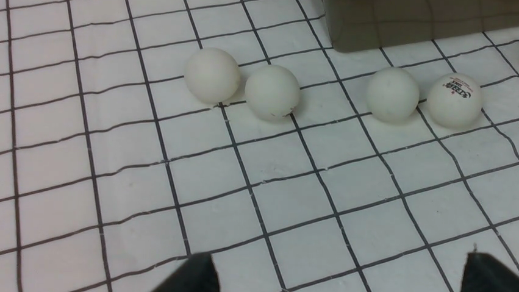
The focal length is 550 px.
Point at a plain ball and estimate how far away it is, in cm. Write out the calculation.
Location: (393, 88)
Edge pixels: (387, 122), (398, 67)
Size in pixels = sqrt((398 - 387)^2 + (122 - 67)^2) = 56 px
Actual size ≈ 4.1 cm
Depth = focal length * actual size / size in pixels = 550 * 4.1 / 56 = 40.3 cm
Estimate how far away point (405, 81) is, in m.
0.402
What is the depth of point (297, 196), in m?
0.375
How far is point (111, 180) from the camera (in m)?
0.372
